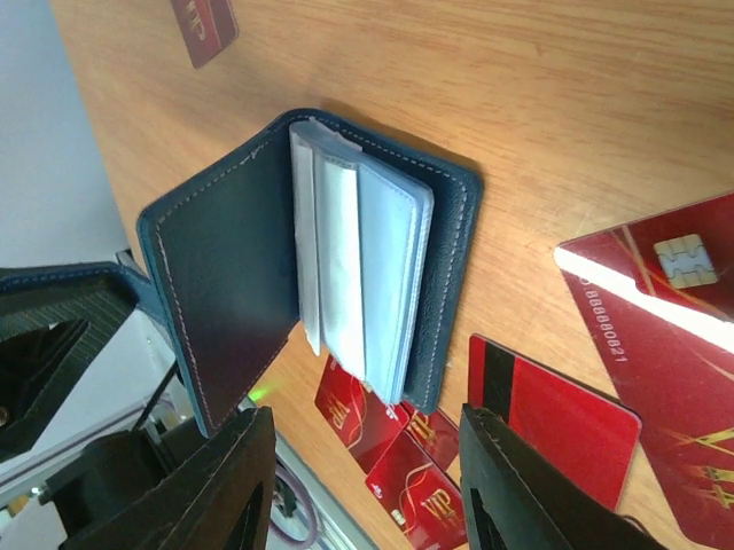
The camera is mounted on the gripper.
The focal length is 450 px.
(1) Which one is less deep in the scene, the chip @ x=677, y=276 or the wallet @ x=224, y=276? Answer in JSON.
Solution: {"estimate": "chip"}
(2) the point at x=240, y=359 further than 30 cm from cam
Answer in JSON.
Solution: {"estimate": false}
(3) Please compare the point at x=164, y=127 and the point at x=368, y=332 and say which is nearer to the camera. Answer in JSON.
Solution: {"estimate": "point at x=368, y=332"}
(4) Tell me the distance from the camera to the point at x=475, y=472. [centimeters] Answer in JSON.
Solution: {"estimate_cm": 8.6}
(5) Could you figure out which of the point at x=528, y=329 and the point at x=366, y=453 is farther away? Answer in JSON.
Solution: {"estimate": "point at x=366, y=453"}
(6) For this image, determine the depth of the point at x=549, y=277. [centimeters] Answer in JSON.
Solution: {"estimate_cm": 11.8}
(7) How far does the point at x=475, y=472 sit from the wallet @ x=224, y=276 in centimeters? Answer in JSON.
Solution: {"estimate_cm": 9.7}
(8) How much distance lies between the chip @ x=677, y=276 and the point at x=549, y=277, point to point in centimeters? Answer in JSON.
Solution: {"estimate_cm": 2.9}
